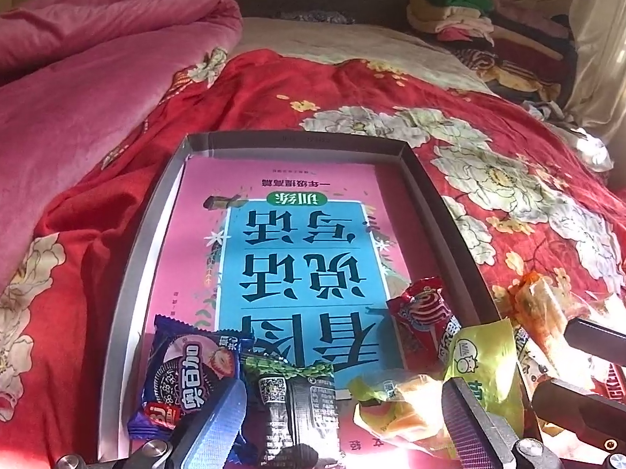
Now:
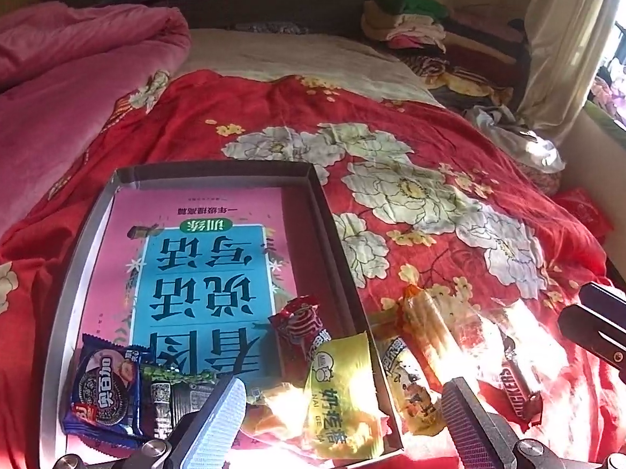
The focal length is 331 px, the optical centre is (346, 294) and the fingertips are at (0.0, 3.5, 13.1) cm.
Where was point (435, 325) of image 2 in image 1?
[553, 314]
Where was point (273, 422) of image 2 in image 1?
[411, 421]
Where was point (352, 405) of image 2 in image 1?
[498, 398]
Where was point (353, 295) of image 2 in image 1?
[477, 280]
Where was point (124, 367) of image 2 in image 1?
[219, 356]
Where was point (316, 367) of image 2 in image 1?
[457, 357]
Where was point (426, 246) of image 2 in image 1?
[526, 235]
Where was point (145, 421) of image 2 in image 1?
[250, 425]
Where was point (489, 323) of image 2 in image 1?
[595, 315]
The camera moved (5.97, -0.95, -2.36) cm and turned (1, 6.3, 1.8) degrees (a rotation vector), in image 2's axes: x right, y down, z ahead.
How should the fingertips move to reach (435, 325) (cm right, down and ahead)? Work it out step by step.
In image 1: (553, 314)
Lens distortion: too large to triangulate
Depth by eye: about 24.1 cm
Right of the camera: about 6.7 cm
Down from the camera: about 2.3 cm
From the fingertips = (right, down, depth) - fingertips = (6.7, 2.3, 24.1) - (0.0, 3.5, 13.1) = (6.7, -1.2, 11.0) cm
Between the fingers? no
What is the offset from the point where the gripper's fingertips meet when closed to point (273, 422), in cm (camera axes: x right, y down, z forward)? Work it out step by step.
In image 1: (411, 421)
Lens distortion: too large to triangulate
Depth by eye: about 17.7 cm
Right of the camera: about -4.2 cm
Down from the camera: about 7.4 cm
From the fingertips = (right, down, depth) - fingertips = (-4.2, 7.4, 17.7) - (0.0, 3.5, 13.1) = (-4.2, 3.9, 4.6) cm
Between the fingers? no
